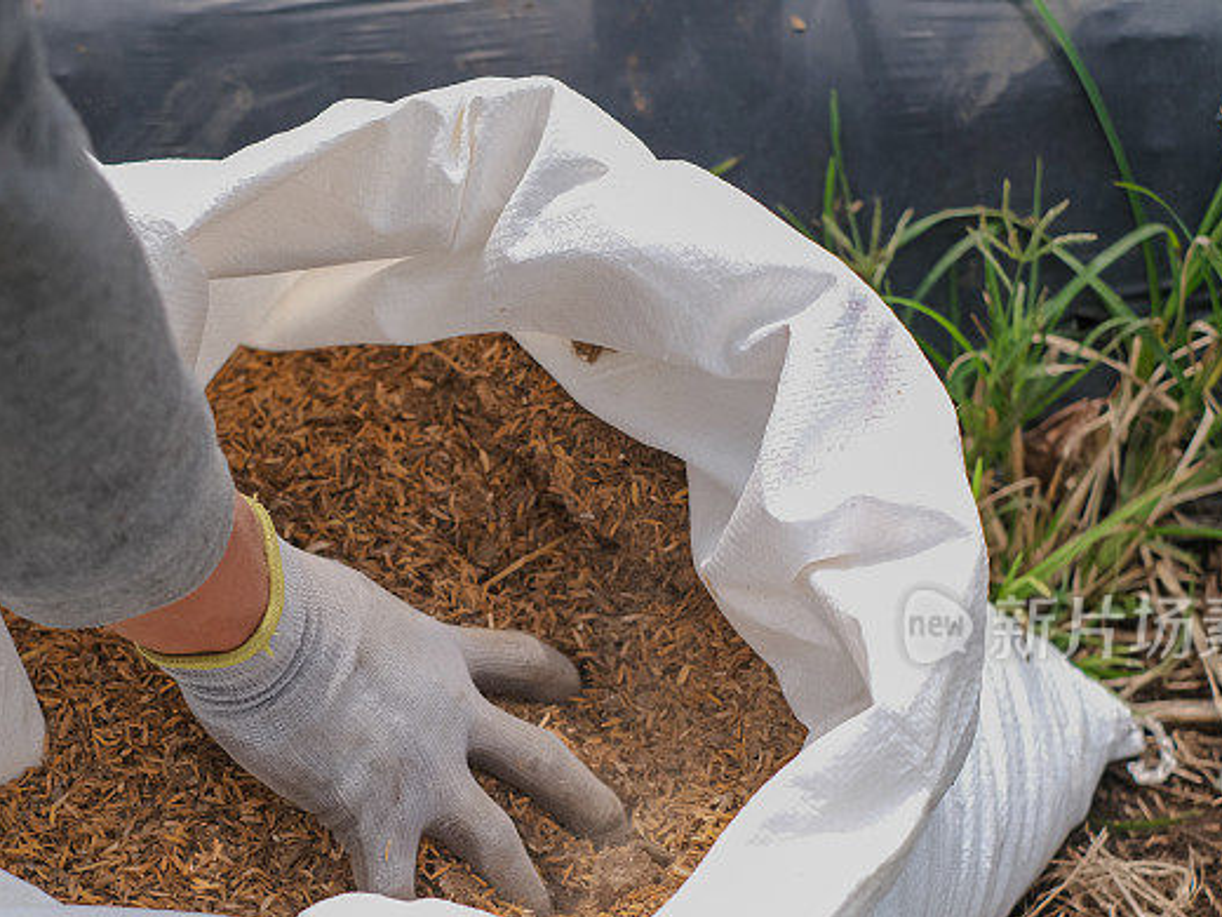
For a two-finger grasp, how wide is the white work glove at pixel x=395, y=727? 0.094 m.
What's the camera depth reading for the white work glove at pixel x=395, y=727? 0.818 m.
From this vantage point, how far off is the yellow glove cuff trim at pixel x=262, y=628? 0.767 m.
